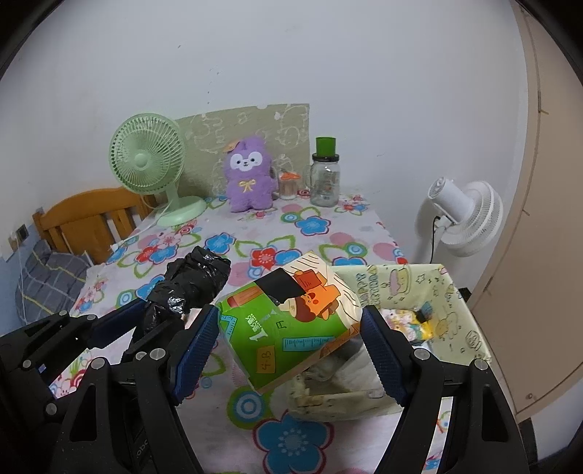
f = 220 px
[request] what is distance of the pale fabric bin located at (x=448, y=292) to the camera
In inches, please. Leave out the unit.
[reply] 8.6
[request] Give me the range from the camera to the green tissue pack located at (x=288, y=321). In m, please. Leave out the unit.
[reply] 0.107
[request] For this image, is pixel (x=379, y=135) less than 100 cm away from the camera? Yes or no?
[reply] Yes
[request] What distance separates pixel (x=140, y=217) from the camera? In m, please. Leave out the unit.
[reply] 0.697
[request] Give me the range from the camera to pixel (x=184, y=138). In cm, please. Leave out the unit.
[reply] 60.0
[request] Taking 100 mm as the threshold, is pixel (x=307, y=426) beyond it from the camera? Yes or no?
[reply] Yes
